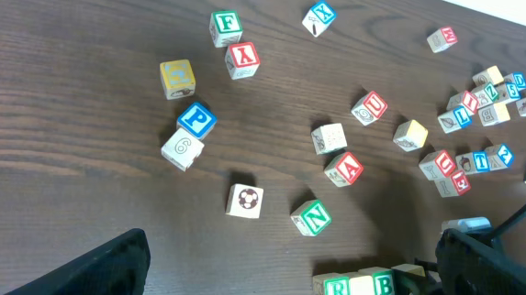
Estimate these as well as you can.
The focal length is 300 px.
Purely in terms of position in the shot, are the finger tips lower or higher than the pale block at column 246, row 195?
Lower
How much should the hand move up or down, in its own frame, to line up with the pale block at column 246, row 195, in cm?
Down 11.1 cm
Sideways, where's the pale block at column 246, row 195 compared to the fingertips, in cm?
Left 4.5 cm
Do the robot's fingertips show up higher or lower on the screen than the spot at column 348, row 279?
Higher
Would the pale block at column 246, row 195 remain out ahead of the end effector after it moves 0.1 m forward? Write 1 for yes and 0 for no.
1
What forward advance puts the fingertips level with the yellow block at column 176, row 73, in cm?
Approximately 24.0 cm
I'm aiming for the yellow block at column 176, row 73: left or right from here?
Left
